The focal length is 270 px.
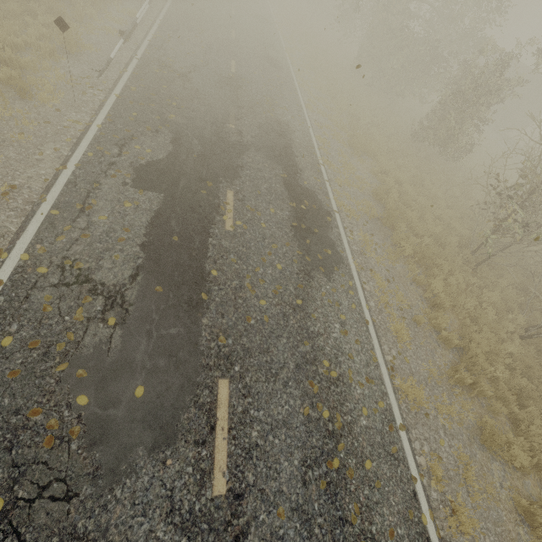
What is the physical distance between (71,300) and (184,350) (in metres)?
2.02

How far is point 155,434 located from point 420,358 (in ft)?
20.4

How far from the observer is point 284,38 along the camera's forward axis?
66.7 ft

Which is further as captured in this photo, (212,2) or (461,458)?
(212,2)

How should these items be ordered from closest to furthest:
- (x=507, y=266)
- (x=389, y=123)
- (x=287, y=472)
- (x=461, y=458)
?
(x=287, y=472) → (x=461, y=458) → (x=507, y=266) → (x=389, y=123)

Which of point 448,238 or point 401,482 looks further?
point 448,238

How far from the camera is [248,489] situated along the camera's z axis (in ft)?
12.6

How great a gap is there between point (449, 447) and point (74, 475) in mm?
6723

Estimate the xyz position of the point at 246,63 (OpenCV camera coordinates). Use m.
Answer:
(-1.26, -10.50, 13.69)

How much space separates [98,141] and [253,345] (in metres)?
6.43

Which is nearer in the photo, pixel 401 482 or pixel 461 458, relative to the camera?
pixel 401 482

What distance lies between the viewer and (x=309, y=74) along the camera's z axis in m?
17.6

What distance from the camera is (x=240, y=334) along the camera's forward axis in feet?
16.9

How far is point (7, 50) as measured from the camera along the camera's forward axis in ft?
24.2

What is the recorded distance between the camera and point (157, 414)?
13.0ft

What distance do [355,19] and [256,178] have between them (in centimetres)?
2315

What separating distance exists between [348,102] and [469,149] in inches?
289

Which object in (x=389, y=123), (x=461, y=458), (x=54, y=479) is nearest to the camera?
(x=54, y=479)

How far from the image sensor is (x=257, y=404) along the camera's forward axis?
4535 millimetres

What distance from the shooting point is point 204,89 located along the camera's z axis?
10.4m

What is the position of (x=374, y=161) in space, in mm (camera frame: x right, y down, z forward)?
(4839, -5116, 12641)

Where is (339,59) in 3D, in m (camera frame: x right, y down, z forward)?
(5.64, -17.47, 22.41)

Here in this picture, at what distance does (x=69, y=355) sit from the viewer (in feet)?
13.2
